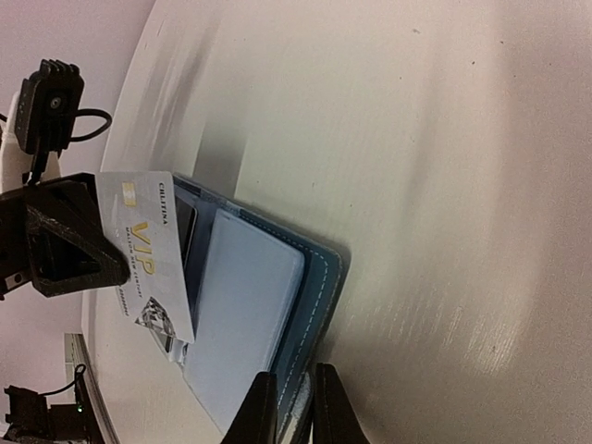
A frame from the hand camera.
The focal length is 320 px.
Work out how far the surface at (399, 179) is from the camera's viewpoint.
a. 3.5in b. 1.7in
a. 3.5in
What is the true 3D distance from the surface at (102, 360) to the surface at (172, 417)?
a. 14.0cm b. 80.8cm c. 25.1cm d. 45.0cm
c. 25.1cm
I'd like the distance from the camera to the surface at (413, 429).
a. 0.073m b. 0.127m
a. 0.073m
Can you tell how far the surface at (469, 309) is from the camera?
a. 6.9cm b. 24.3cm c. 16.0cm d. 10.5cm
a. 6.9cm
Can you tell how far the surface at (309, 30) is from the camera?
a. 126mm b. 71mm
a. 126mm
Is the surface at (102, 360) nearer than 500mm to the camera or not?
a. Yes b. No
a. Yes
